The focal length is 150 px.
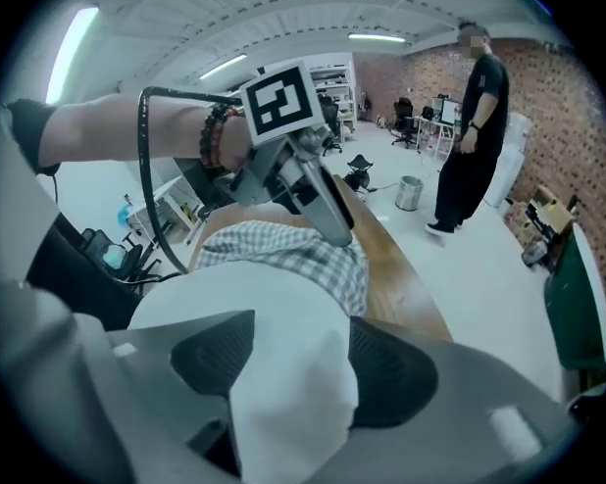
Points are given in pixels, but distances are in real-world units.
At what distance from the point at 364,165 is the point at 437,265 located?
1306 mm

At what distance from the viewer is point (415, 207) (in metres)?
1.380

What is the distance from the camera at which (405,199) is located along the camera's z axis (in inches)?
53.51

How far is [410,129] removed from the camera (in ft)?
7.671

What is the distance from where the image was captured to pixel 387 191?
5.566 feet

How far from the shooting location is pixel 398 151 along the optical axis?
2.485m

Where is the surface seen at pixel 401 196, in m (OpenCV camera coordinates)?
(1.045, -0.483, 1.381)

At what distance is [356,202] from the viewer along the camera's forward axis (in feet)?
1.654

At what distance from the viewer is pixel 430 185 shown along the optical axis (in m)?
1.624

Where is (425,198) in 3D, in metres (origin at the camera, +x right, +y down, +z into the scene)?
(1.492, -0.531, 1.487)

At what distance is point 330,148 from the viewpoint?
9.741ft

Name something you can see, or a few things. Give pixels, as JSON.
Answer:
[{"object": "checked cloth", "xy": [285, 249]}]

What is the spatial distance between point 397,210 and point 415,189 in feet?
0.951
